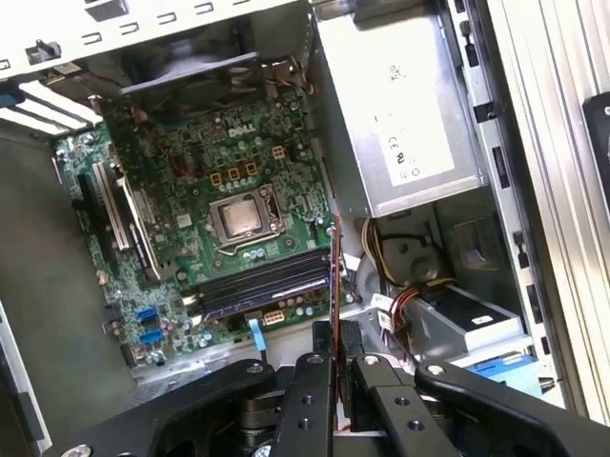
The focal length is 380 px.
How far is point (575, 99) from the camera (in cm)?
40.3
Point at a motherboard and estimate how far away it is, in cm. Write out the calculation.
Pixel: (202, 209)
Edge pixels: (87, 245), (322, 178)
Apparent size = √((322 - 87)² + (245 - 178)²) = 244 px
True size ≈ 24.7 cm
Distance = focal length × true size / apparent size = 380 × 24.7 / 244 = 38.5 cm
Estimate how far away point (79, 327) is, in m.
0.329
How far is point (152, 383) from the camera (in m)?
0.388
